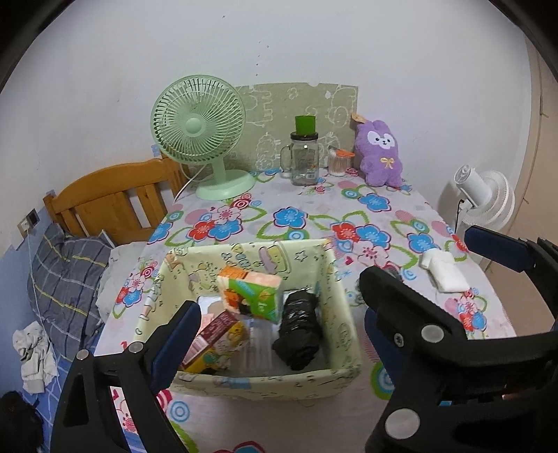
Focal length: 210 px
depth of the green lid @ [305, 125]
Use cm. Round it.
about 46cm
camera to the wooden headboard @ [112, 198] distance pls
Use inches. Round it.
about 25in
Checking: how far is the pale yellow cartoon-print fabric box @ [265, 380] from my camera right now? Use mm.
about 126mm
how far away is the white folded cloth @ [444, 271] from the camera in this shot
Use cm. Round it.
about 27cm
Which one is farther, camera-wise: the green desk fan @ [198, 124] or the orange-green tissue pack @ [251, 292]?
the green desk fan
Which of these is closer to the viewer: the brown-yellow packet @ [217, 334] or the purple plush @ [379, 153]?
the brown-yellow packet
